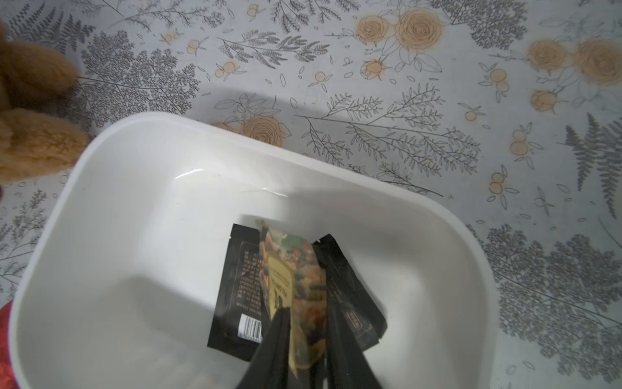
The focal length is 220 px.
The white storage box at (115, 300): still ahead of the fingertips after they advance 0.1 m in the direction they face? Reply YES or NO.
NO
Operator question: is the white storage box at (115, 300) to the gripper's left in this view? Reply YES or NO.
YES
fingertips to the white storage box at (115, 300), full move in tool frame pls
0.146 m to the left, 0.052 m down and 0.049 m forward
